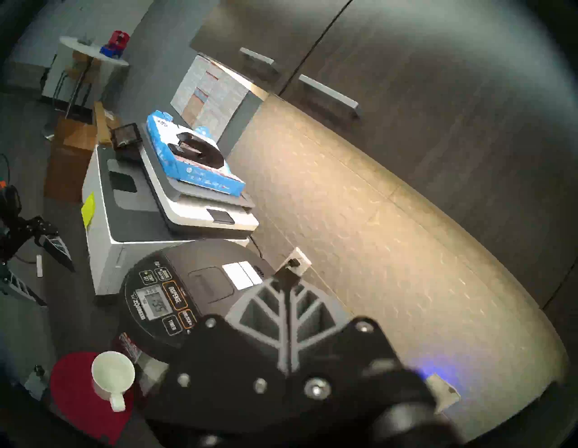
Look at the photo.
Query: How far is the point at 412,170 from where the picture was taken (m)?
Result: About 0.241 m.
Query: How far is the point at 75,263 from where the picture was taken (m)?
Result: About 0.493 m.
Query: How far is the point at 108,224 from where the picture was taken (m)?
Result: About 0.411 m.
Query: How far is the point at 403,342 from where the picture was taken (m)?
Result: About 0.521 m.
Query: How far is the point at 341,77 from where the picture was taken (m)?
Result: About 0.296 m.
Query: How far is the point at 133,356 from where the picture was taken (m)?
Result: About 0.352 m.
